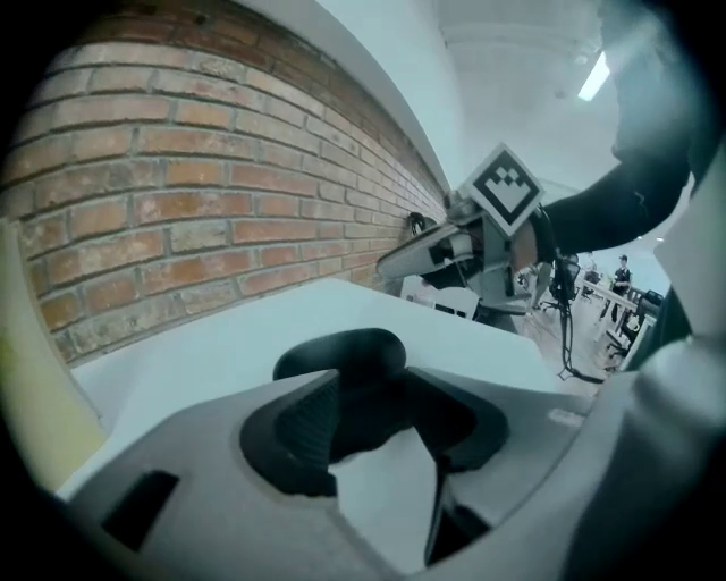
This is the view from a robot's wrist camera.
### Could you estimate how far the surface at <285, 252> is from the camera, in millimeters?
Approximately 408 millimeters.

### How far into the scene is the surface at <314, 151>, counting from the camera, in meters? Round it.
Approximately 0.38 meters.

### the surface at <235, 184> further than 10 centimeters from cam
Yes.

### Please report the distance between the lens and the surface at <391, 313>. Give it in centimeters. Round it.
Approximately 38 centimeters.

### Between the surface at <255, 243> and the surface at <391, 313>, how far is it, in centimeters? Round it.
Approximately 35 centimeters.

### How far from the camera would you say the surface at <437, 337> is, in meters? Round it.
Approximately 0.31 meters.

